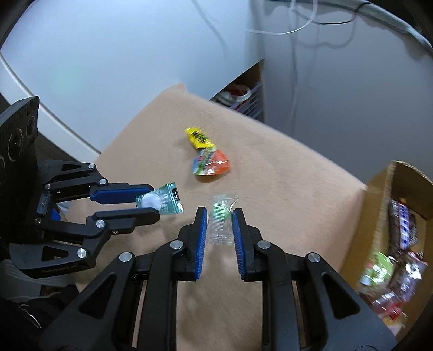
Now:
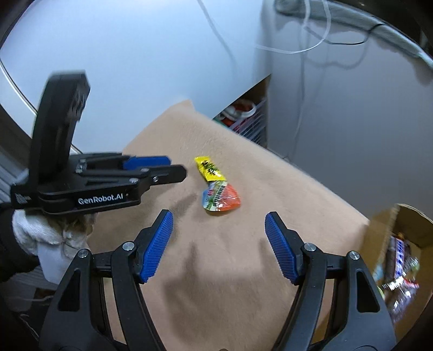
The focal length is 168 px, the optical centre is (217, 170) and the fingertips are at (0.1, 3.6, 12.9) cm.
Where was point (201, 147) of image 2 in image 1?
[192, 121]
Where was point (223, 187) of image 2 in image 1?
[212, 152]
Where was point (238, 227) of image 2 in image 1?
[228, 192]
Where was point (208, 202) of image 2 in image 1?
[198, 168]
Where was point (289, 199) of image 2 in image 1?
[281, 163]
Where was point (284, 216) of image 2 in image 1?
[276, 182]
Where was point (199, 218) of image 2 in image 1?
[189, 186]
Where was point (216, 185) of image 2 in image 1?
[206, 151]
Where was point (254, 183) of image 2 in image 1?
[244, 149]
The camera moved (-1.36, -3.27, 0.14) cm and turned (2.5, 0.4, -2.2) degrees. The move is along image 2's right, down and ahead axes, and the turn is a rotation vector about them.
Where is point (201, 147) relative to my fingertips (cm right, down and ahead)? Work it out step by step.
In image 1: (192, 121)
Lens distortion: too large to triangulate
Depth ≈ 25.8 cm
Right of the camera = (x - centre x) * depth / focal length = (201 - 217) * 25.8 / 168 = -2.5 cm
Down from the camera = (y - centre y) * depth / focal length = (147 - 170) * 25.8 / 168 = -3.5 cm
From the fingertips = (right, down, depth) - fingertips = (-2.5, -3.5, 25.8) - (0.1, 3.6, 12.9) = (-2.6, -7.1, 12.9) cm
Would the fingertips close on that exact spot? no
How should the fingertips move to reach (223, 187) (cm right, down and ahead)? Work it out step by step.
In image 1: (212, 152)
Lens distortion: small
Without the rotation = (212, 152) rotated by (-2.5, -0.4, 2.2) degrees = (211, 159)
Parallax in y = 159 - 187 = -28 px
Pixels from centre = 159 - 170 = -11 px
Depth = (focal length * move down - pixels from centre * move ahead) / parallax = (168 * (-3.27) - (-11) * 0.14) / (-28) = (-549.36 - (-1.54)) / (-28) = -547.82 / (-28) = 19.6 cm
Right of the camera = (x - centre x) * depth / focal length = (223 - 217) * 19.6 / 168 = 0.7 cm
Down from the camera = (y - centre y) * depth / focal length = (187 - 170) * 19.6 / 168 = 2.0 cm
From the fingertips = (right, down, depth) - fingertips = (0.7, 2.0, 19.6) - (0.1, 3.6, 12.9) = (0.6, -1.6, 6.7) cm
Would the fingertips close on that exact spot? no
